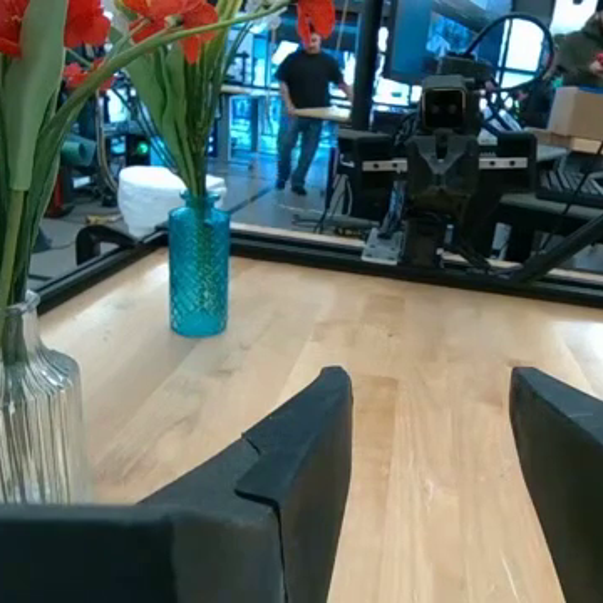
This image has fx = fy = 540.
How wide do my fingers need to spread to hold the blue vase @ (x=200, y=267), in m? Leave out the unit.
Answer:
0.052
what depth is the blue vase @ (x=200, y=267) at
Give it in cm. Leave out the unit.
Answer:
50.0
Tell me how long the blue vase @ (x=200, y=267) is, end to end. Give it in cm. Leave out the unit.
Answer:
12.2
